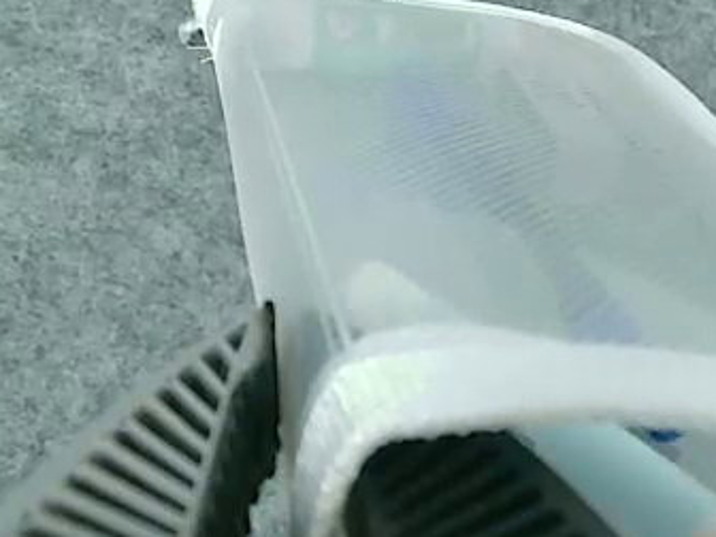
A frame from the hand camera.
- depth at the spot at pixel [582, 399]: 11 cm.
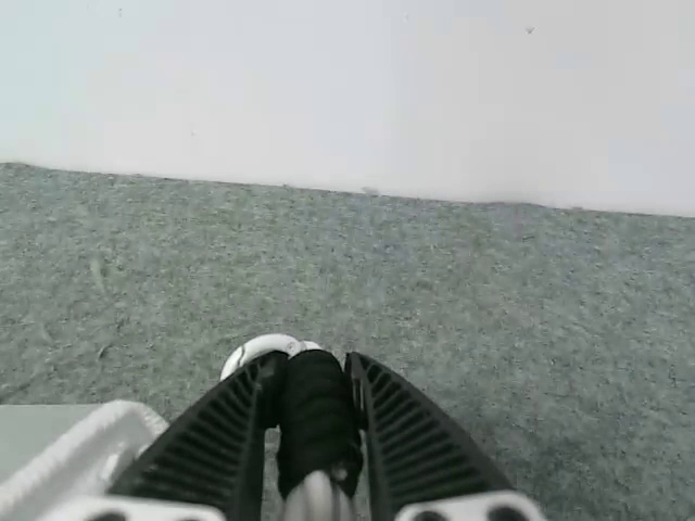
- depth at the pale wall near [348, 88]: 38 cm.
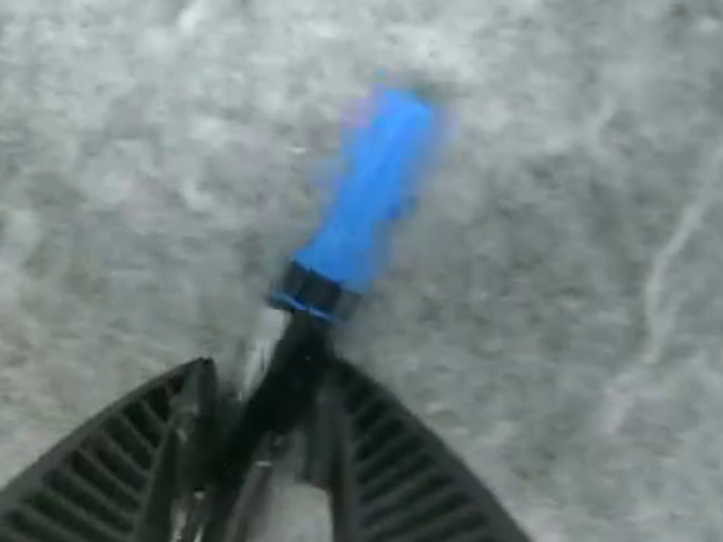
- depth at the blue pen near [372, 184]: 13 cm.
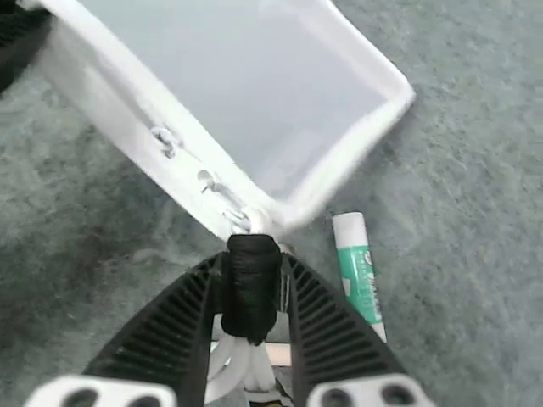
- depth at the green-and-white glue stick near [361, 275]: 23 cm.
